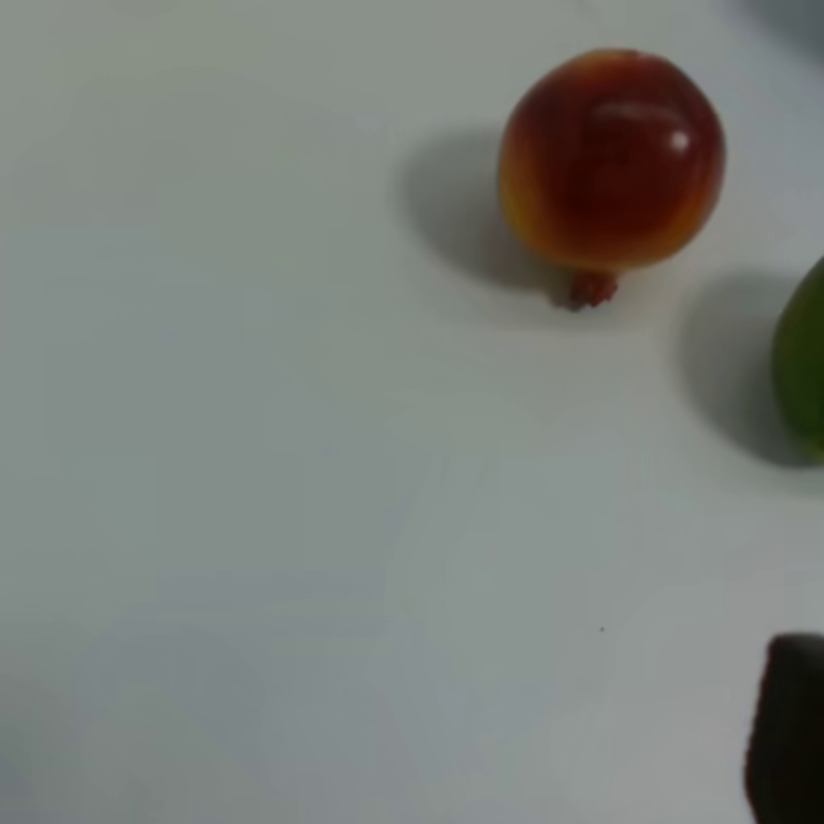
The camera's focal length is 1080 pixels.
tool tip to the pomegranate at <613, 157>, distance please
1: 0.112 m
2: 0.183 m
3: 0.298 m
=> 3
